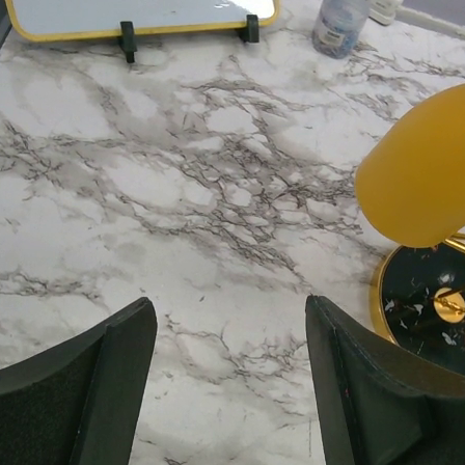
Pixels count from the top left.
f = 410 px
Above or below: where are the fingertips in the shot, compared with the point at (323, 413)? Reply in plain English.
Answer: In the shot, the fingertips are above the point at (323, 413).
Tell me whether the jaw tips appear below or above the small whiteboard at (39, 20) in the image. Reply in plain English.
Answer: In the image, the jaw tips are below the small whiteboard at (39, 20).
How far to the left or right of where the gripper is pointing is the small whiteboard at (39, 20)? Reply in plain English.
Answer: 8.2 inches to the left or so.
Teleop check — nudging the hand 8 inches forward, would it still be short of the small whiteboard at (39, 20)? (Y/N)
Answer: Y
